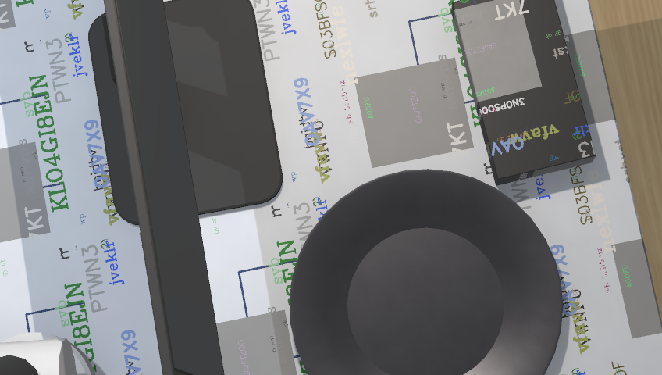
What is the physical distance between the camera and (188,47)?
1.728 metres

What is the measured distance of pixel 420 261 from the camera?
1.690 meters

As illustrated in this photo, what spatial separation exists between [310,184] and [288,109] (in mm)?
79

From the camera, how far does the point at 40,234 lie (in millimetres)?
1715

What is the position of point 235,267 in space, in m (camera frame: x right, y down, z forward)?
(-0.095, 0.079, 1.701)

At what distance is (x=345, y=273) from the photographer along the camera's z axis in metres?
1.689

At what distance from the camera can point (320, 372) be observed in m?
1.663

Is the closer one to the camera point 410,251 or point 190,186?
point 190,186

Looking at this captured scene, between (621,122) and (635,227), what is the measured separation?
77.7 cm

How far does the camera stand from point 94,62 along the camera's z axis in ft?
5.675

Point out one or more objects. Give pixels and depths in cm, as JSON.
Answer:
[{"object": "plate", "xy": [425, 282], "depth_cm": 168.6}]

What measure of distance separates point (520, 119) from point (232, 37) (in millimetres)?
301

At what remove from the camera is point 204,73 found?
1.723 meters

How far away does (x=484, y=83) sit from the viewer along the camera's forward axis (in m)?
1.676

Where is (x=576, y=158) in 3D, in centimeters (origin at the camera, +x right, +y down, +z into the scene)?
(23.7, -2.8, 166.1)

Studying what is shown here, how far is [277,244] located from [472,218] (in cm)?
19.4

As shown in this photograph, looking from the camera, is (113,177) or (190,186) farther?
(113,177)
